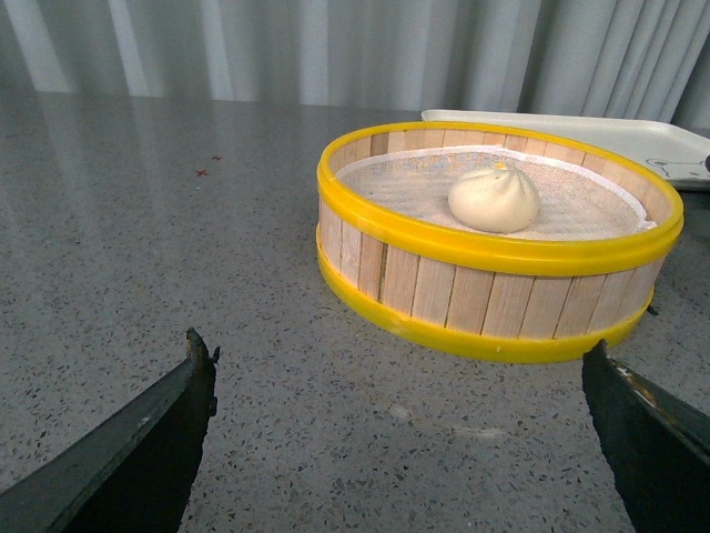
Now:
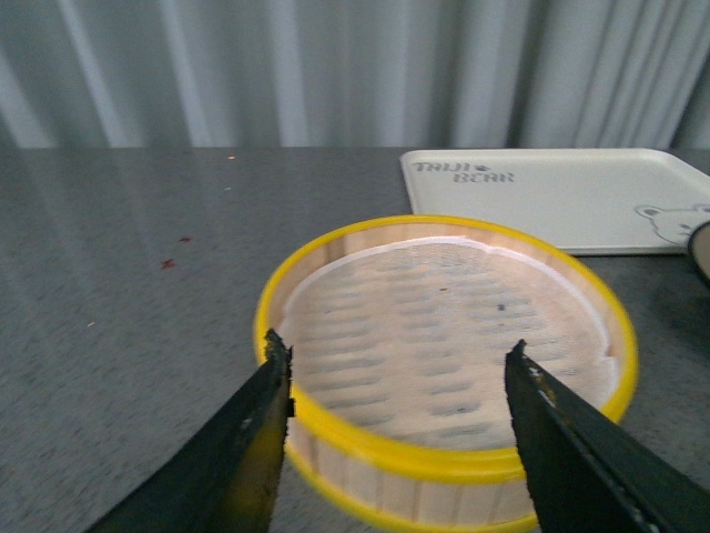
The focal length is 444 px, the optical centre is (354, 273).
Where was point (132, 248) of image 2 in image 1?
[164, 161]
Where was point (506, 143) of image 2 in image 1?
[518, 111]
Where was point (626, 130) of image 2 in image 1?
[629, 108]
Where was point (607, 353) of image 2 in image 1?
[647, 219]
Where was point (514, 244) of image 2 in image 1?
[548, 149]
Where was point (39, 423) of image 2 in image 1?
[91, 271]
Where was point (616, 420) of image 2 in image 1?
[671, 241]
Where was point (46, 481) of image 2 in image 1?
[105, 308]
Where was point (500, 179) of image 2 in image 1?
hidden
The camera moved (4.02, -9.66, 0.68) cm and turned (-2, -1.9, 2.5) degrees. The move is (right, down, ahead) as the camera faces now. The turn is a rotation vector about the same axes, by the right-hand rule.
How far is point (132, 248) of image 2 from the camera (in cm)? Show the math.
In image 1: (164, 161)
Lens distortion: small
Corrected for the turn = (164, 161) rotated by (2, 1.9, -2.5) degrees = (175, 154)
Parallax in y = 154 − 248 = -94 px
Pixels from centre = 154 − 273 = -119 px
Depth = (focal length × move down − pixels from centre × move ahead) / parallax = (444 × (-9.66) − (-119) × 0.68) / (-94) = (-4289.04 − (-80.92)) / (-94) = -4208.12 / (-94) = 44.8 cm
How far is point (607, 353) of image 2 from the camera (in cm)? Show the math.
In image 1: (647, 219)
Lens distortion: small
Corrected for the turn = (647, 219) rotated by (2, 1.9, -2.5) degrees = (667, 188)
Parallax in y = 188 − 353 = -165 px
Pixels from centre = 188 − 273 = -85 px
Depth = (focal length × move down − pixels from centre × move ahead) / parallax = (444 × (-9.66) − (-85) × 0.68) / (-165) = (-4289.04 − (-57.8)) / (-165) = -4231.24 / (-165) = 25.6 cm
